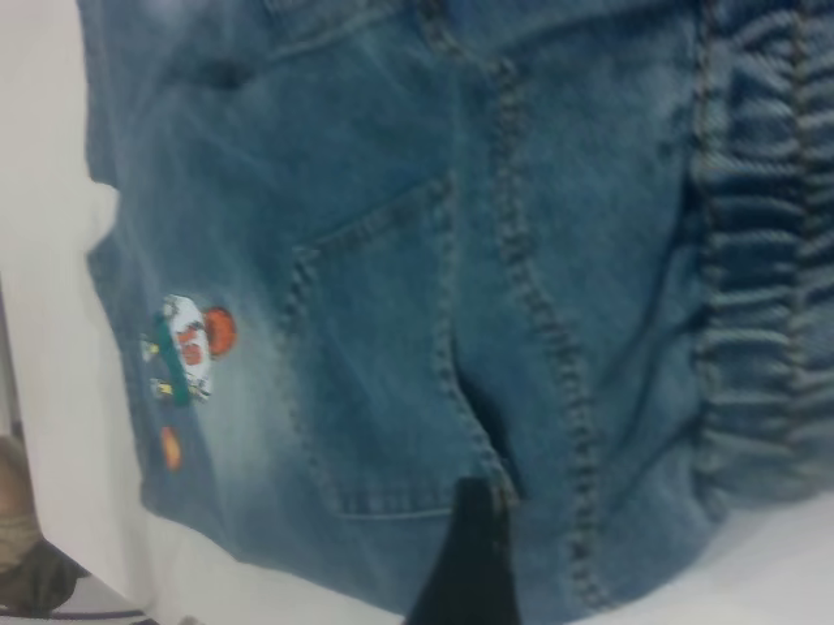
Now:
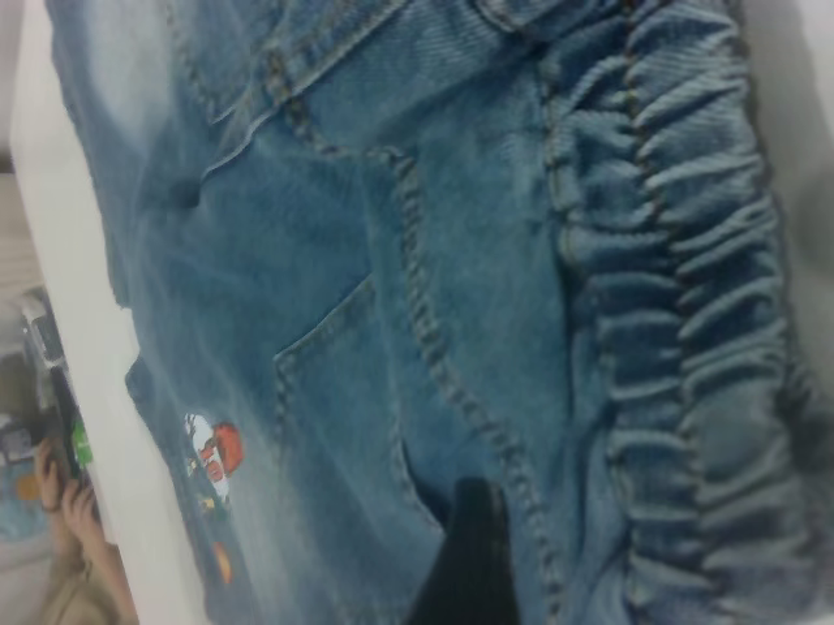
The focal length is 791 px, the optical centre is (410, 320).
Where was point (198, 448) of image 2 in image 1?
[177, 331]
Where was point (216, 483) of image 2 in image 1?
[191, 367]
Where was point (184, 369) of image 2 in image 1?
[182, 249]
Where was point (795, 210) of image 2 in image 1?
out of view
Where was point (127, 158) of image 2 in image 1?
[149, 28]
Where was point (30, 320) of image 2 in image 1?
out of view
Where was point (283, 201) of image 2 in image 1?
[350, 96]
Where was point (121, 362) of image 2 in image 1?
[73, 241]
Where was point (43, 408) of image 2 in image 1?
out of view
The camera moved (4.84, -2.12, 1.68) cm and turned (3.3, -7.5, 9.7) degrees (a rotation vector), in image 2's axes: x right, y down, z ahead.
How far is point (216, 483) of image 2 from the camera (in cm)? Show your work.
In image 1: (191, 367)
Lens distortion: small
Corrected for the turn = (191, 367) rotated by (-3.3, 7.5, -9.7) degrees = (312, 438)
Parallax in x = 312 − 216 = 96 px
Pixels from centre = 312 − 410 = -98 px
Depth = (focal length × move right − pixels from centre × move ahead) / parallax = (791 × 4.84 − (-98) × 1.68) / 96 = (3828.44 − (-164.64)) / 96 = 3993.08 / 96 = 41.6 cm
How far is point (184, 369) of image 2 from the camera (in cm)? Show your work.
In image 1: (182, 249)
Lens distortion: small
Corrected for the turn = (182, 249) rotated by (-3.3, 7.5, -9.7) degrees = (286, 326)
Parallax in x = 286 − 184 = 102 px
Pixels from centre = 286 − 410 = -124 px
Depth = (focal length × move right − pixels from centre × move ahead) / parallax = (791 × 4.84 − (-124) × 1.68) / 102 = (3828.44 − (-208.32)) / 102 = 4036.76 / 102 = 39.6 cm
